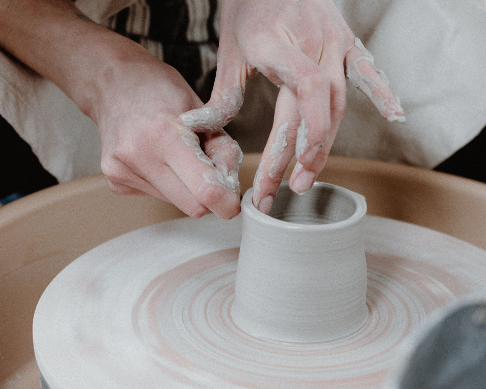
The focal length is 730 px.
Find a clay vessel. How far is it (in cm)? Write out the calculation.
Pixel: (302, 266)
Opposite edges: (284, 340), (323, 183)
Size in the image = sqrt((323 - 284)^2 + (340 - 183)^2) = 162 px
Physical size ≈ 10.2 cm
Depth = focal length * physical size / size in the image = 730 * 10.2 / 162 = 46.0 cm
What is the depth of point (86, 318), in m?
0.484
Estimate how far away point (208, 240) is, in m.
0.586
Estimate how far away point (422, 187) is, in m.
0.650
